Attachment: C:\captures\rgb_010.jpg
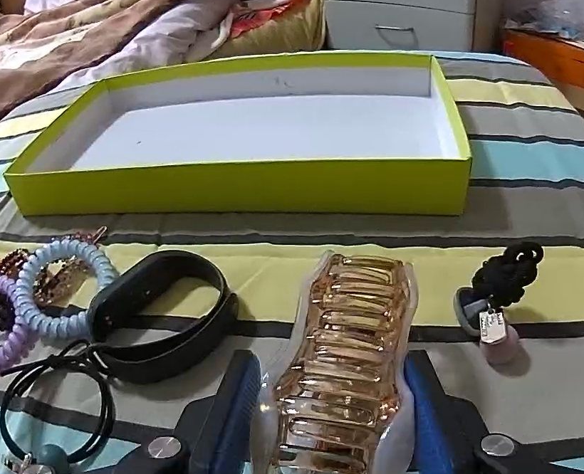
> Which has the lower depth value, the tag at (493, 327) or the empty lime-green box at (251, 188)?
The tag.
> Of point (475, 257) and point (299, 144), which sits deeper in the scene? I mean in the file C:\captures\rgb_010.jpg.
Point (299, 144).
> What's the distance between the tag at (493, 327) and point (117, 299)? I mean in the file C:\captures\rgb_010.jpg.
About 15.0 cm.
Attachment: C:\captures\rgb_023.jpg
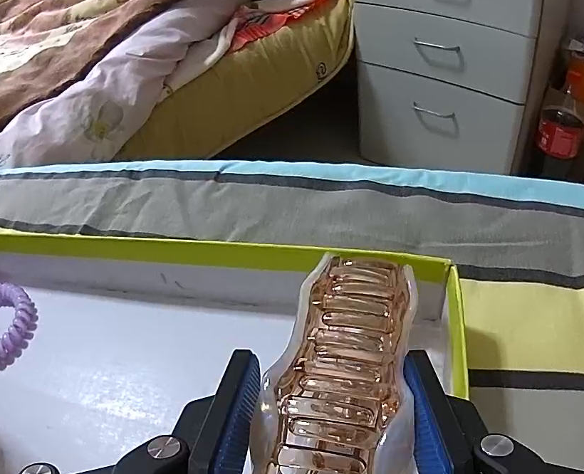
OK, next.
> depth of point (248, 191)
About 24.1 cm.
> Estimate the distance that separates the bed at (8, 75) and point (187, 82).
About 40.3 cm.
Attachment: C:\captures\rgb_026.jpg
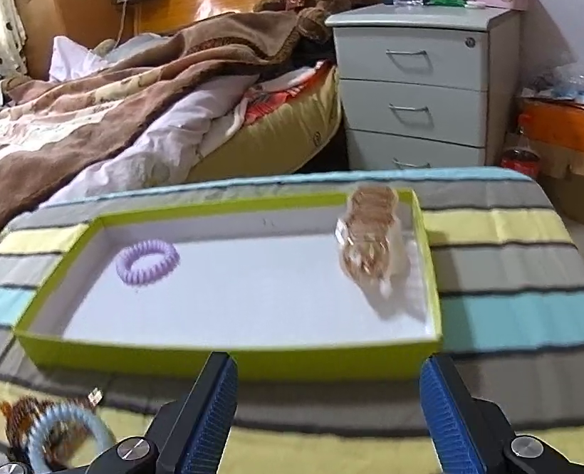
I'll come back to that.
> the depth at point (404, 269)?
About 29.4 cm.
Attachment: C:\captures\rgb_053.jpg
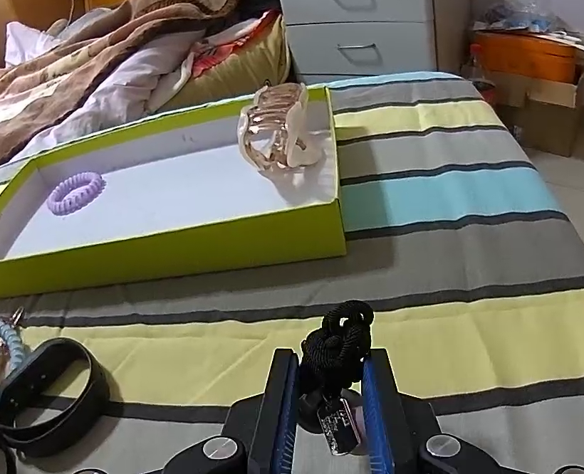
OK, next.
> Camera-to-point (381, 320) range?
About 18.4 cm.
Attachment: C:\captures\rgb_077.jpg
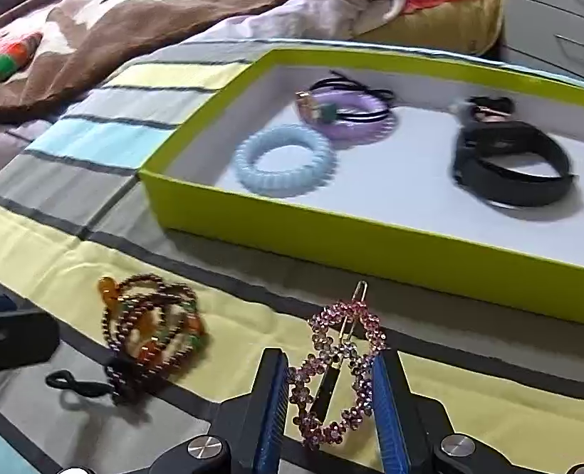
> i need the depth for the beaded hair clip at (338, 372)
About 13.0 cm.
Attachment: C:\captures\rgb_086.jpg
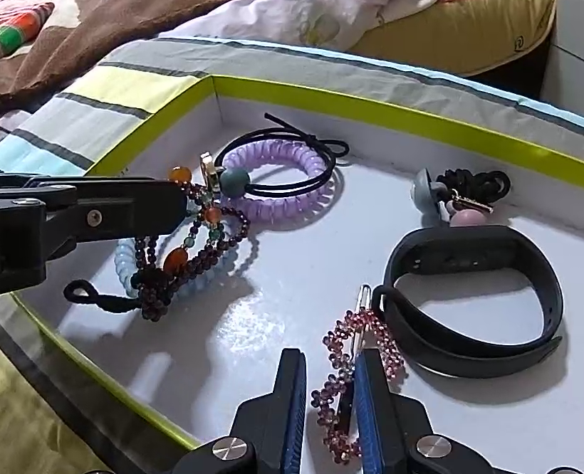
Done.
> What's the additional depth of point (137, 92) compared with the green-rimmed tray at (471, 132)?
About 12.7 cm.
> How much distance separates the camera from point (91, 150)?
About 25.4 cm.
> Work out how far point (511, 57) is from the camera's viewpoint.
About 77.0 cm.
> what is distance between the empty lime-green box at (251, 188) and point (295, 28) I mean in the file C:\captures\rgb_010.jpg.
About 92.9 cm.
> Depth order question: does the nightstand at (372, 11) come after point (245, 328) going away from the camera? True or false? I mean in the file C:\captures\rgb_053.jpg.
True.
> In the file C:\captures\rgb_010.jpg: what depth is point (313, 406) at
About 10.1 cm.
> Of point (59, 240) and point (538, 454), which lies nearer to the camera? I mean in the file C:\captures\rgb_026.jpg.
Point (538, 454).
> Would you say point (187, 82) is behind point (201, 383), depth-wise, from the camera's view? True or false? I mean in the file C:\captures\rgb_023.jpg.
True.
